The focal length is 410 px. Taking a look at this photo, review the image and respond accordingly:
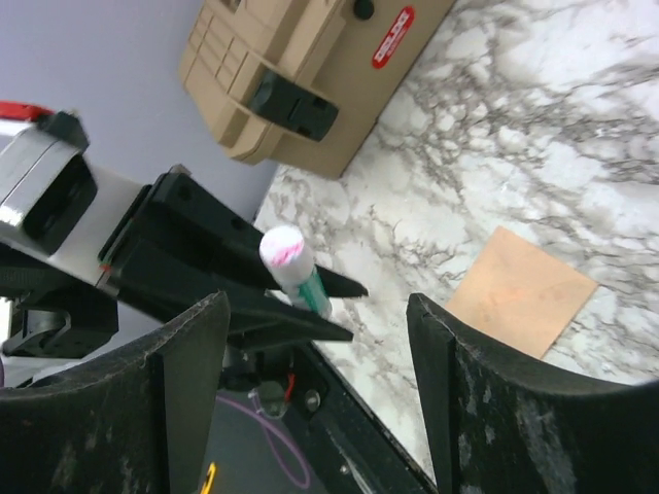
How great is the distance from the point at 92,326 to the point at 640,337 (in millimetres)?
438

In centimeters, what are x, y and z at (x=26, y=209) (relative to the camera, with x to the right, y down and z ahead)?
(-11.9, -1.6, 15.5)

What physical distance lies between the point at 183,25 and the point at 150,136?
17.4cm

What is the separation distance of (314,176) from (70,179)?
1.676 ft

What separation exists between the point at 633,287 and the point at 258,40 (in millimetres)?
434

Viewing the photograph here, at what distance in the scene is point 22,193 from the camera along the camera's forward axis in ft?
0.508

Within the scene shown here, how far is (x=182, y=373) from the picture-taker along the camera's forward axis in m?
0.103

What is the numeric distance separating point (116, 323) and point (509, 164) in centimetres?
41.0

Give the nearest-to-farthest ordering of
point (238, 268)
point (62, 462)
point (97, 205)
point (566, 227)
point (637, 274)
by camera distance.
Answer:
1. point (62, 462)
2. point (97, 205)
3. point (238, 268)
4. point (637, 274)
5. point (566, 227)

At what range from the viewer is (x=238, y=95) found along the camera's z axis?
1.473ft

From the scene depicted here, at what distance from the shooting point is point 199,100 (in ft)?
1.694

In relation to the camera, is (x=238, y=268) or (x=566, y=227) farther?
(x=566, y=227)

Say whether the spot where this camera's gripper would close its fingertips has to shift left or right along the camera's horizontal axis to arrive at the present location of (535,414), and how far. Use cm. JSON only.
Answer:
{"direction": "right", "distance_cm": 3.3}

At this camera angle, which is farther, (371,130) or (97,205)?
(371,130)

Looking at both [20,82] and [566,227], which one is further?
[20,82]

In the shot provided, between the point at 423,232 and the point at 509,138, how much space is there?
0.143 m

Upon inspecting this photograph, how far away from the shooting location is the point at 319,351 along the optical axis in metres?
0.603

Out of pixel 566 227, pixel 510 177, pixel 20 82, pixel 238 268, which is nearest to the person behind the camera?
pixel 238 268

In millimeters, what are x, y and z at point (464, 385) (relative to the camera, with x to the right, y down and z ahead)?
(28, 28, 84)

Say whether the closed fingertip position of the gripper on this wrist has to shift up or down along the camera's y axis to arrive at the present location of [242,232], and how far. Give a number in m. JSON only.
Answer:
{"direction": "up", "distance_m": 0.029}

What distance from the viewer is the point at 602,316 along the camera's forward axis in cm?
35.7

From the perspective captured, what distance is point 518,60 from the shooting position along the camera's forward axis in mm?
447

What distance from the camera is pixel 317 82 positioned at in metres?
0.472

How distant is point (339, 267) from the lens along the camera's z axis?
59.9 centimetres

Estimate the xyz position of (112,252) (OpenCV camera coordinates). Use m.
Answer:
(-0.107, 0.001, 0.195)

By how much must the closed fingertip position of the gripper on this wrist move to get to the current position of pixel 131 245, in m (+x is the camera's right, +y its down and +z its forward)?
(-0.092, -0.022, 0.045)

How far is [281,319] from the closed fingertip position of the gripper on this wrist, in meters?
0.068
